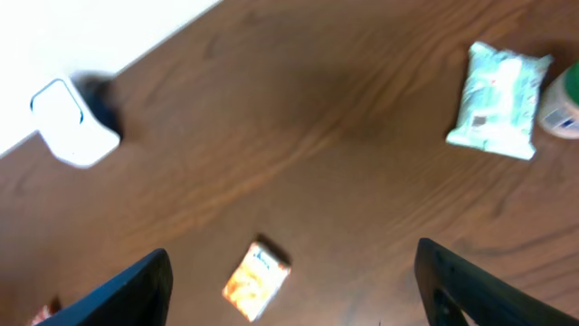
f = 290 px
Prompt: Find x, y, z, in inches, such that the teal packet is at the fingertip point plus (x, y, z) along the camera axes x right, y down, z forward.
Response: (9.3, -2.8, 9.3)

